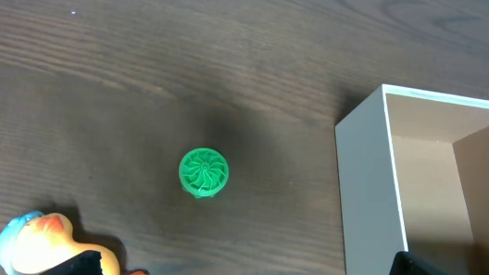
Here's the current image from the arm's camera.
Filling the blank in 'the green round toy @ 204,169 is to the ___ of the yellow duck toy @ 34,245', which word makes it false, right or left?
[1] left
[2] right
1
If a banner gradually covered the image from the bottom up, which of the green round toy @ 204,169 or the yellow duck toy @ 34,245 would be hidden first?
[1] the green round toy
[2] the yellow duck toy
2
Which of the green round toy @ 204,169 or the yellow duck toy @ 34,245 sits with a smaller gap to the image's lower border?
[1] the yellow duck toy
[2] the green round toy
1
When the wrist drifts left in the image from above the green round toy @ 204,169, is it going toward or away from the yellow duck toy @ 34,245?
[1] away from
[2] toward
2
